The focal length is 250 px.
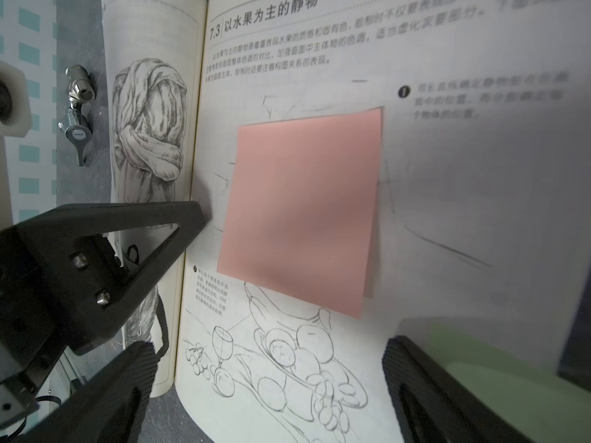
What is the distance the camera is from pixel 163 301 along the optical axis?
0.18m

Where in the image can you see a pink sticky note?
[305, 212]

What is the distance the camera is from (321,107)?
0.381 ft

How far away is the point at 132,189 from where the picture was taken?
0.16 metres

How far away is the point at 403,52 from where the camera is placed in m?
0.10

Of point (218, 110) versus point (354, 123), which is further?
point (218, 110)

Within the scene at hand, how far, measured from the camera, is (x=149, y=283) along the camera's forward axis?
0.14 meters

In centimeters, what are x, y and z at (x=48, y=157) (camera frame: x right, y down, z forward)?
(-52.2, -12.5, 47.8)

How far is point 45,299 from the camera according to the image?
0.359 ft

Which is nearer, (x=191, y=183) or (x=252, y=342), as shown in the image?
(x=252, y=342)

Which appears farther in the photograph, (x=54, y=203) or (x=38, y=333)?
(x=54, y=203)

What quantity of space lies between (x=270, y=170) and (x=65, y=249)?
4.17 inches

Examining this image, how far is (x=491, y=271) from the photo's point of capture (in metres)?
0.09

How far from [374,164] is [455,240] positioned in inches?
1.48

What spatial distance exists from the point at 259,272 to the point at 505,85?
0.390 feet

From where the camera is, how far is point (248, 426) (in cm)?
15.2

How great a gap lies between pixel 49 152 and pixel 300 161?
0.64m

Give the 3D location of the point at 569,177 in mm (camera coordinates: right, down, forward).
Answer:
(76, -12, 79)
